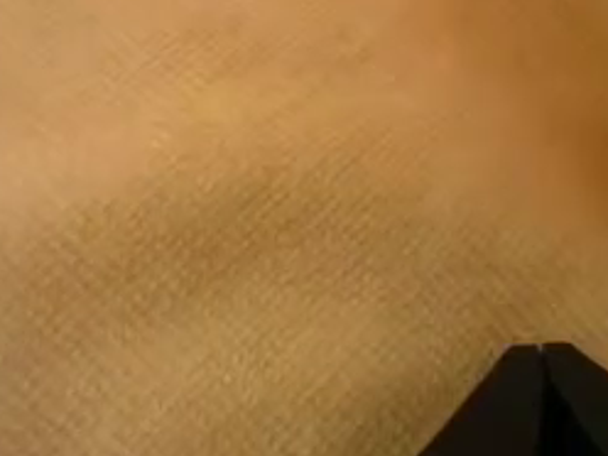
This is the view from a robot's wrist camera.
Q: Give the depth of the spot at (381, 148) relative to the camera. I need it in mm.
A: about 116mm
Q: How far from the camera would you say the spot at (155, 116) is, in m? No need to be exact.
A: about 0.12m
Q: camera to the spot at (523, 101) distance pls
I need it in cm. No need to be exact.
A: about 12cm
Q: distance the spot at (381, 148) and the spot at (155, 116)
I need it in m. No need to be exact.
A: about 0.03m
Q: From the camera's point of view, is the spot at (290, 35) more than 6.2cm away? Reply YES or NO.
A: YES
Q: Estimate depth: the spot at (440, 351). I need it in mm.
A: about 106mm
